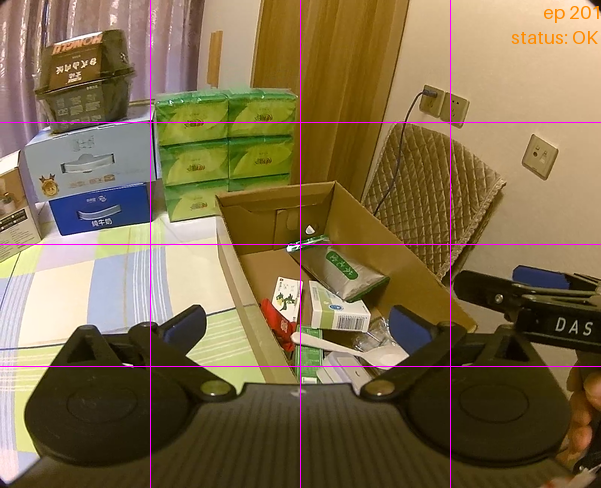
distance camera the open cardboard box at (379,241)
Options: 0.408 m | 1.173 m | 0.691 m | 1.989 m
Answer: 0.408 m
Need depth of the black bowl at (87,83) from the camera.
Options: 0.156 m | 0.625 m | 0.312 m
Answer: 0.312 m
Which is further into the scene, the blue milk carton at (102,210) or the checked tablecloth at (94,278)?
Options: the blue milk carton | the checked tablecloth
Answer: the blue milk carton
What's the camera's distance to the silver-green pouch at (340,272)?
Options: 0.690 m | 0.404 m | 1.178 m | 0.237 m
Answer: 0.404 m
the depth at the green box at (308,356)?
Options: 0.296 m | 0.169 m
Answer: 0.296 m
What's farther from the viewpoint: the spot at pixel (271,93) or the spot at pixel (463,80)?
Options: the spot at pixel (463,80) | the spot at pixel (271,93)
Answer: the spot at pixel (463,80)
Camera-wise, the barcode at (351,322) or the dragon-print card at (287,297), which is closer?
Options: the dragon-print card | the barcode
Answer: the barcode
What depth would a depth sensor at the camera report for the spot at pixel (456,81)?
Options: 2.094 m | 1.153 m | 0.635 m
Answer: 0.635 m
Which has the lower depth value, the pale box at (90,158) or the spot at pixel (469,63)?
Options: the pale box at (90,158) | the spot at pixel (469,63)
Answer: the pale box at (90,158)
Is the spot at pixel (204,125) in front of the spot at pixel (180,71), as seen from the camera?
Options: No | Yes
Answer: Yes
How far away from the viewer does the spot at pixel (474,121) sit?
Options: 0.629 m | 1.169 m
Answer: 0.629 m
